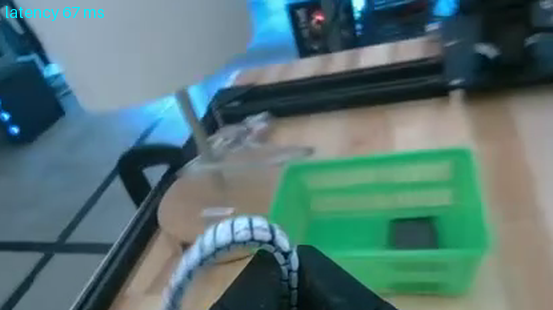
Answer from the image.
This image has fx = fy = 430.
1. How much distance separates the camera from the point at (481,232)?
about 279 mm
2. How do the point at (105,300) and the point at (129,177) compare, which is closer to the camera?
the point at (105,300)
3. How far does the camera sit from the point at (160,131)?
about 2765 mm
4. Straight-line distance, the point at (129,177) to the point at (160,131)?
about 2292 mm
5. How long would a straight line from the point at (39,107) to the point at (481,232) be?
about 3612 mm
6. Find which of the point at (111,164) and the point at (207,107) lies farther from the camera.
the point at (111,164)
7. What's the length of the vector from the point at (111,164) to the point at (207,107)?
about 2109 mm
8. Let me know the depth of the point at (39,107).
about 3272 mm
